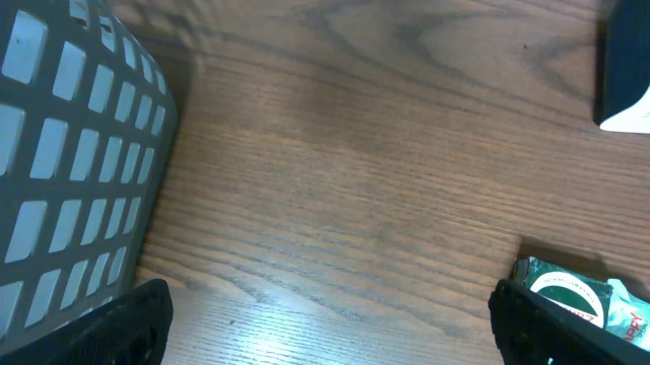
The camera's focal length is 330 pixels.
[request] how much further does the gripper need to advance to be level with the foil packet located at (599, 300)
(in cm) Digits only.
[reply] 11.0
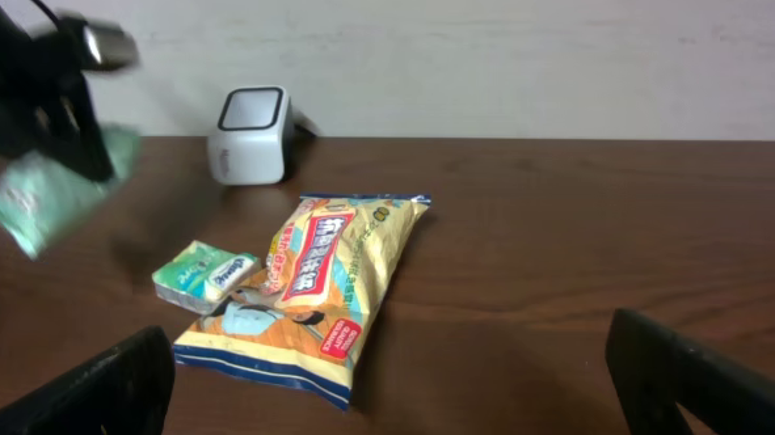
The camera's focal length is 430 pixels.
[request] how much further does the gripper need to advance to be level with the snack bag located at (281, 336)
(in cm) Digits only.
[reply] 12.6
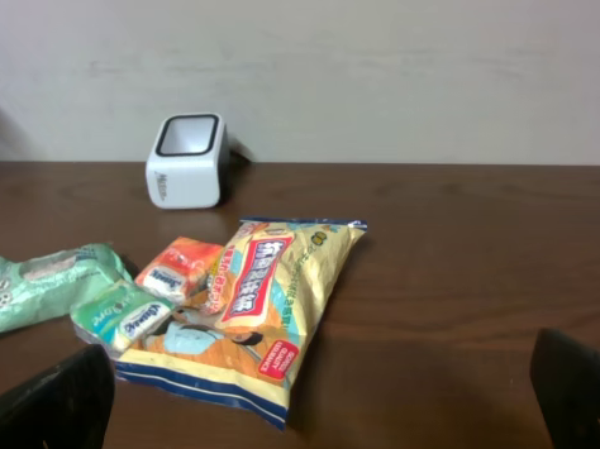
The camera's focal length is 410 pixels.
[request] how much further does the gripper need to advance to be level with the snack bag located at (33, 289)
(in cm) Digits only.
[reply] 21.0
